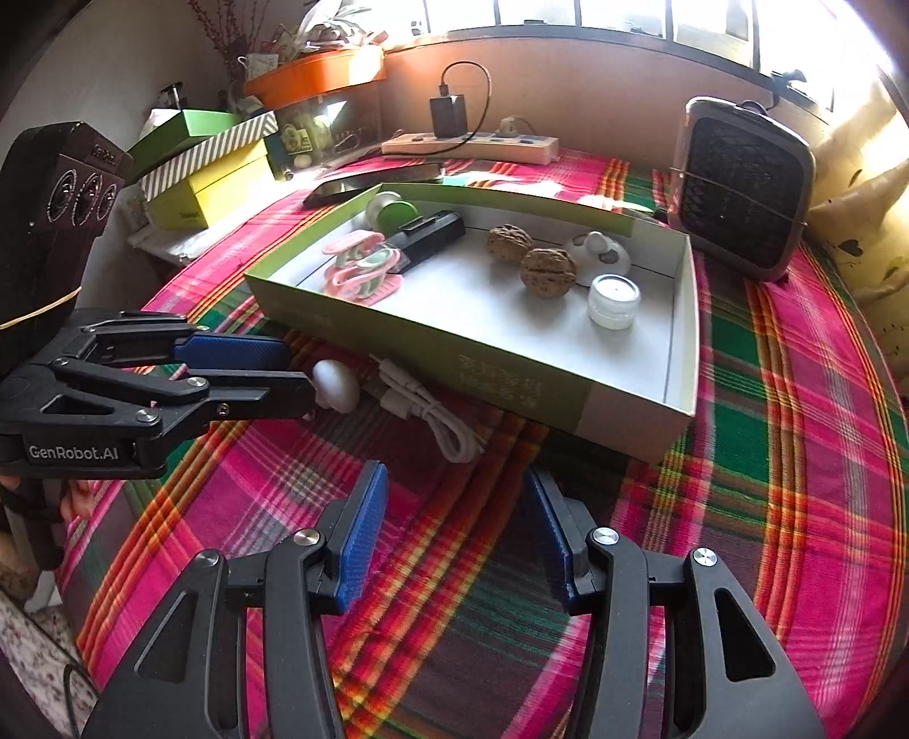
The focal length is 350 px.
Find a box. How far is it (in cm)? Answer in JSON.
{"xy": [462, 322], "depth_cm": 18.3}
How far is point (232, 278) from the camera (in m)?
0.262
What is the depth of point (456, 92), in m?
0.463
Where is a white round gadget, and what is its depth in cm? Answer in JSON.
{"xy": [336, 383], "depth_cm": 14.0}
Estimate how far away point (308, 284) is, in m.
0.223
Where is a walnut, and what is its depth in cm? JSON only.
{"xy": [509, 242], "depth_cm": 19.4}
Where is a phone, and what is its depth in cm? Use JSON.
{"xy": [342, 188], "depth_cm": 33.7}
